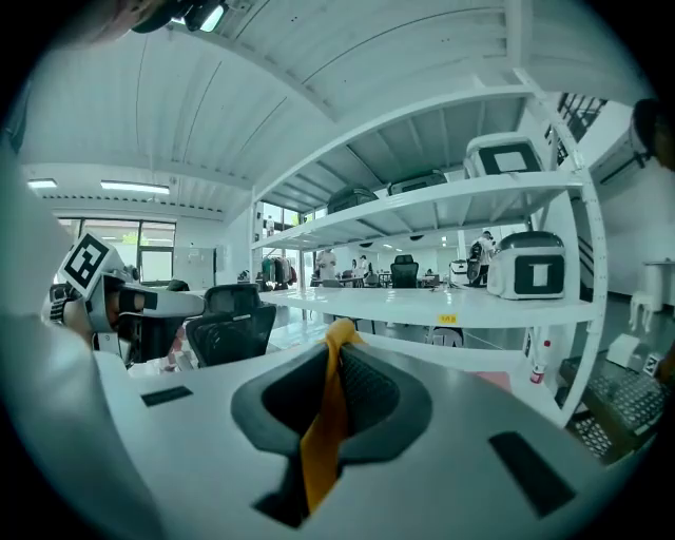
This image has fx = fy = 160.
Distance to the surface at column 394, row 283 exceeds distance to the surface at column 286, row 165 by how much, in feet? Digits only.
2.3
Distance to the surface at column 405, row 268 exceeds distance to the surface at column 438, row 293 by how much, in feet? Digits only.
6.2
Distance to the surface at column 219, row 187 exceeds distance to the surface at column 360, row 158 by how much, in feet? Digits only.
5.4
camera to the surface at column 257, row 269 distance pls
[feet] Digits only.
14.4
